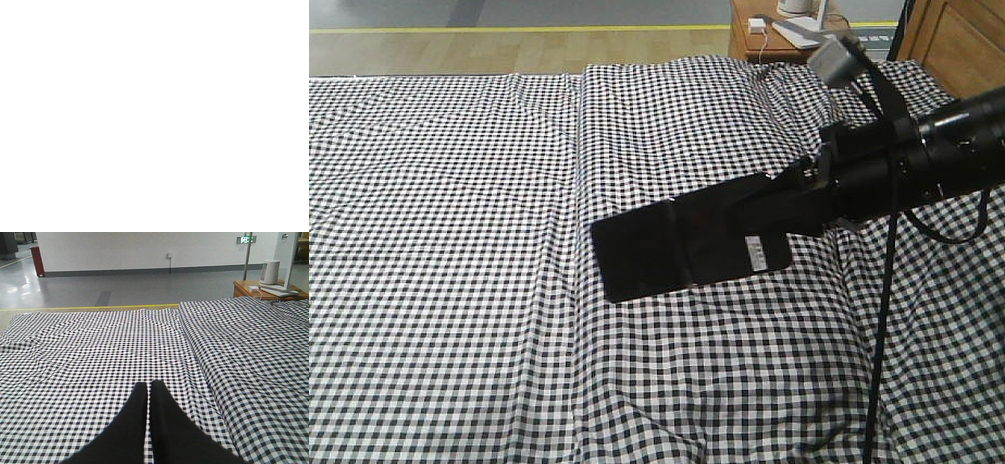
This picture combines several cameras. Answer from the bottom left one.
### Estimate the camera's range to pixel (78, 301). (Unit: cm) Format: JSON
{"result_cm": 348.8}

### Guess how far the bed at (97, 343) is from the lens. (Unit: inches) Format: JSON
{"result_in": 44.8}

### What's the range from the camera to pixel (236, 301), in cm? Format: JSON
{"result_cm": 137.1}

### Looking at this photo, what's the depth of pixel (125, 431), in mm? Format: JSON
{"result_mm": 75}

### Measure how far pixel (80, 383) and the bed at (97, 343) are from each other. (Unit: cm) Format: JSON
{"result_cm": 30.5}

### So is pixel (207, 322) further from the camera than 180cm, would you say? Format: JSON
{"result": false}

